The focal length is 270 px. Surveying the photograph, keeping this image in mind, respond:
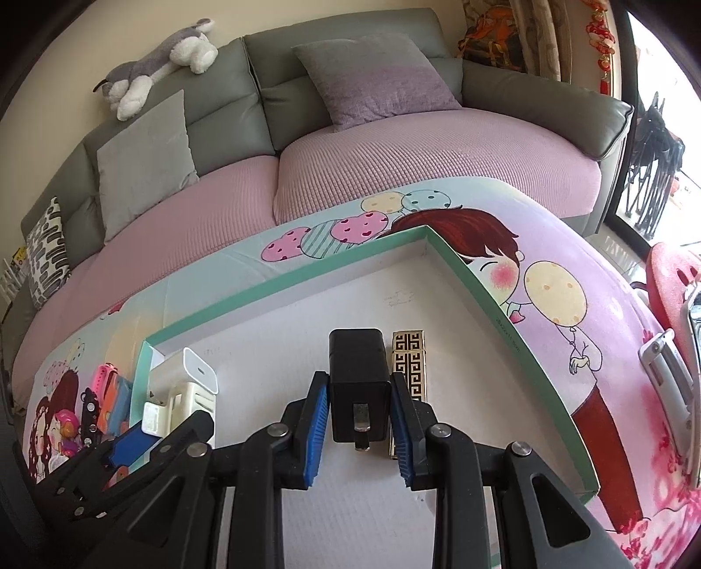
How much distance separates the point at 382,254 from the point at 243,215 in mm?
317

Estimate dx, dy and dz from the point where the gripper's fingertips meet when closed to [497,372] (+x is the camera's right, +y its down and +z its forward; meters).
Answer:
(0.090, 0.004, 0.023)

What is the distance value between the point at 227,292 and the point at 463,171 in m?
0.39

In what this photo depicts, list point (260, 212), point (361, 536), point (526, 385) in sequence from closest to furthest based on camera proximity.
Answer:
point (361, 536)
point (526, 385)
point (260, 212)

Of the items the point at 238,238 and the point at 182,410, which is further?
the point at 238,238

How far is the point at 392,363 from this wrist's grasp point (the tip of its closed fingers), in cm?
3.7

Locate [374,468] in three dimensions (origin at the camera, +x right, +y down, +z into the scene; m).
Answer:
(0.011, 0.092, 0.135)

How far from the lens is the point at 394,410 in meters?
0.10

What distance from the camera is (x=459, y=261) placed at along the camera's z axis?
0.18 meters

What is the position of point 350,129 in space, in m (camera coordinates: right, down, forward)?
(-0.013, -0.456, 0.574)

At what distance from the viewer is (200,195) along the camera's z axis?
525 mm

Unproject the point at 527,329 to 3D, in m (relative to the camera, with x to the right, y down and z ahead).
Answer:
(0.120, 0.014, 0.161)

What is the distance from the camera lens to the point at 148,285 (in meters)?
0.35

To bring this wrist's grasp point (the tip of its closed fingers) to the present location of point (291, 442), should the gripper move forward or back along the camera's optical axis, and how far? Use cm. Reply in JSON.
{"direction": "back", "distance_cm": 5.3}

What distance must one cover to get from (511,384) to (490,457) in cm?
9.5

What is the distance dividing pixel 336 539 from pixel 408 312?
0.16 meters

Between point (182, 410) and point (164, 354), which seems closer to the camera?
point (182, 410)

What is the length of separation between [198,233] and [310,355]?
1.188ft

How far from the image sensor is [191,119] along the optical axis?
61.3 cm

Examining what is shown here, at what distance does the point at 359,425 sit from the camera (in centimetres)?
10.8

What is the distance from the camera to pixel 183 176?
1.946 ft

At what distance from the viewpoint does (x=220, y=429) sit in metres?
0.17

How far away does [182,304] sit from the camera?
268mm

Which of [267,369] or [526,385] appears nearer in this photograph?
[526,385]

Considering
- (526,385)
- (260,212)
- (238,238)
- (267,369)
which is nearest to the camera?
(526,385)

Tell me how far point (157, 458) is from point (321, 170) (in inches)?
18.57

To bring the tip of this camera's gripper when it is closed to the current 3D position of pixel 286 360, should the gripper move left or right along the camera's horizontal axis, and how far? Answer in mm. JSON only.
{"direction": "left", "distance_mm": 52}
